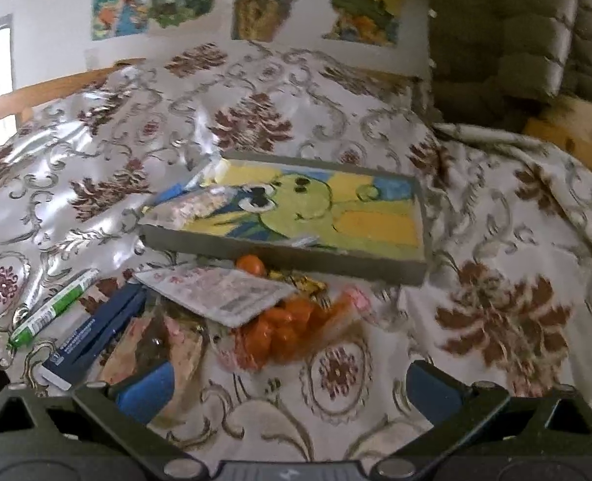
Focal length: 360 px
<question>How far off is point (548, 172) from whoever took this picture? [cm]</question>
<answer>About 43.3 centimetres.</answer>
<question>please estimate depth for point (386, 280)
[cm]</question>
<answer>39.1 centimetres from the camera.</answer>
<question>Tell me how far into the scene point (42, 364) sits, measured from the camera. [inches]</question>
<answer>It's about 9.9 inches away.</answer>
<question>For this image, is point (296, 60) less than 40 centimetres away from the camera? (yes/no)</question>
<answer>no</answer>
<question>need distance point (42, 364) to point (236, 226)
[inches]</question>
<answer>It comes to 12.1 inches.</answer>
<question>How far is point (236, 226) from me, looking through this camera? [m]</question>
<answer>Depth: 0.493 metres.</answer>
